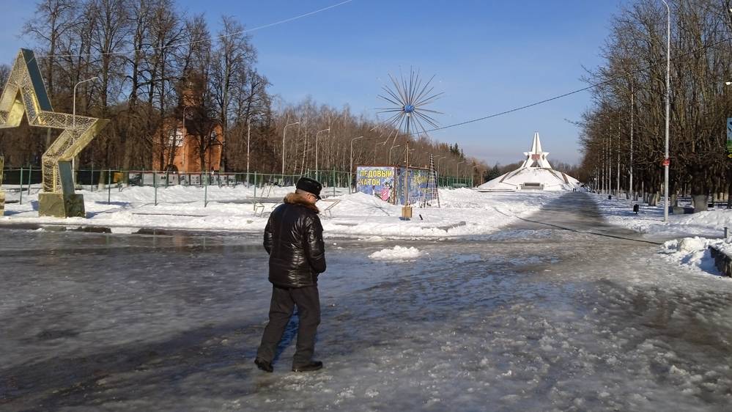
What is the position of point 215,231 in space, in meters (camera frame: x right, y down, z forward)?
(-5.66, 0.95, 22.14)

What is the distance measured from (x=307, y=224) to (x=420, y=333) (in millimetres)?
2431

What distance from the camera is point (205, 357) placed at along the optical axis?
593cm

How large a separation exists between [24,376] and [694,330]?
7.40m

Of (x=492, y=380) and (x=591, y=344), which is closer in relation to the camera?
(x=492, y=380)

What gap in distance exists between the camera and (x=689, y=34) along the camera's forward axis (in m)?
34.8

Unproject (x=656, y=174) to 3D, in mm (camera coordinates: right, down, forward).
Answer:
(23305, -2495, 47062)

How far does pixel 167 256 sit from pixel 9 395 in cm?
940

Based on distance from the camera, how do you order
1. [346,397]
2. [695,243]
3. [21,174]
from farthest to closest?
1. [21,174]
2. [695,243]
3. [346,397]

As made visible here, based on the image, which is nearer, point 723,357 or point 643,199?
point 723,357

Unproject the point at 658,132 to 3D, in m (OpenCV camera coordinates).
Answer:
(17.87, -4.50, 35.91)

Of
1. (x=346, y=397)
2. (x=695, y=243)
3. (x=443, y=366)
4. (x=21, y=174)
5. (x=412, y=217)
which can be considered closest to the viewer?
(x=346, y=397)

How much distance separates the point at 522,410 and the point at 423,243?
1371 cm

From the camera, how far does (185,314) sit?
7.89m

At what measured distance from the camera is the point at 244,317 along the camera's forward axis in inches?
304

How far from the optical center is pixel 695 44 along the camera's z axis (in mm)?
34000

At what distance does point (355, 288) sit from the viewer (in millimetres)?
10039

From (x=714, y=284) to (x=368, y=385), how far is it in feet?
28.4

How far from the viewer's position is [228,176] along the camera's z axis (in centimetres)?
5950

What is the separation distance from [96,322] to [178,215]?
2139 centimetres

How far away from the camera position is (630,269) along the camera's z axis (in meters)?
12.6

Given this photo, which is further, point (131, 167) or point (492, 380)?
point (131, 167)

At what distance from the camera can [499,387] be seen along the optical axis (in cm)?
505
